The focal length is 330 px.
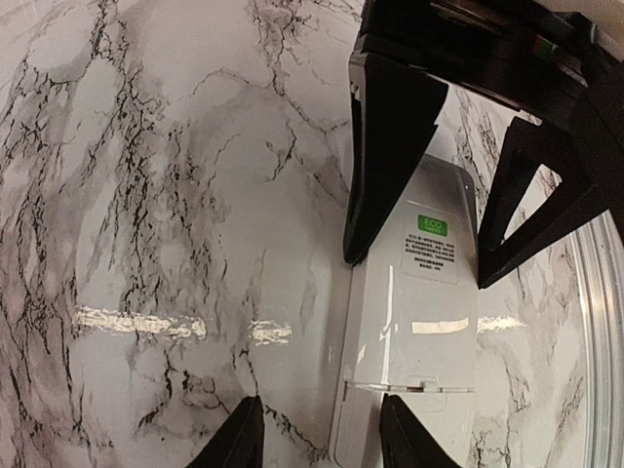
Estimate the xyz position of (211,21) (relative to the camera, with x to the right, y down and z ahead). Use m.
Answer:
(-0.063, -0.129, 0.158)

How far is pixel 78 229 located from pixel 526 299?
221 millimetres

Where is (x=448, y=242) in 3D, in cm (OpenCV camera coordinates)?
(5.5, 0.0, 13.0)

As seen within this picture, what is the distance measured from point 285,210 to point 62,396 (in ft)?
0.39

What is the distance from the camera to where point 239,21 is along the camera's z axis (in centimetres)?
16.3

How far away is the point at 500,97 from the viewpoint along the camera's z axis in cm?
7.0

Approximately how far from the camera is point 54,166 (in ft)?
0.37

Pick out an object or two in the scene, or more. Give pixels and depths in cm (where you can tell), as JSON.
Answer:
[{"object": "metal rail", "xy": [604, 323]}, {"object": "green ECO label", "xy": [429, 222], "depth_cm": 13.0}]

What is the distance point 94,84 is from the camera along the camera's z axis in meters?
0.13

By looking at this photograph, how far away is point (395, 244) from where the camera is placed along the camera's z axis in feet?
0.40

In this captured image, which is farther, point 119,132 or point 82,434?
point 119,132

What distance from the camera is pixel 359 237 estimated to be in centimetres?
11.3

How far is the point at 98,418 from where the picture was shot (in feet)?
0.30

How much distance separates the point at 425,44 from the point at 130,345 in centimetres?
13.6

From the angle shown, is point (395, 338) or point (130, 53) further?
point (130, 53)

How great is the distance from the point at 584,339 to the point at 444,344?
13.9 cm

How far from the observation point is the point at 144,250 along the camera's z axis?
11.4 centimetres
